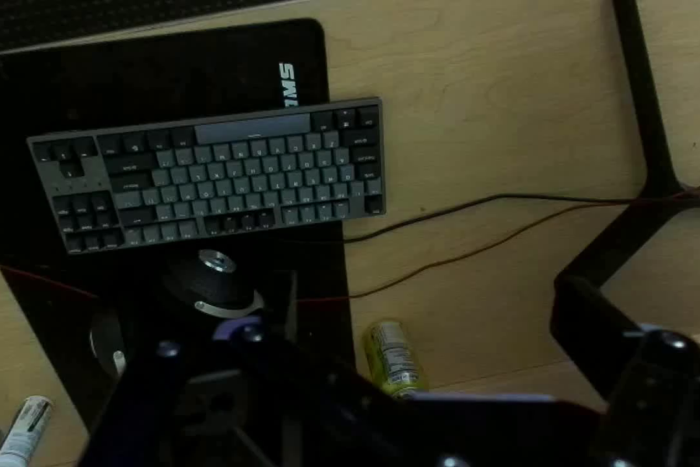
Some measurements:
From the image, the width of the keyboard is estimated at 13 cm.
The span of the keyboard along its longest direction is 35 cm.
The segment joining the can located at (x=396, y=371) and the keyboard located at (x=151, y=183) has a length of 35 cm.
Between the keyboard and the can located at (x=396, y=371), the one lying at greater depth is the can.
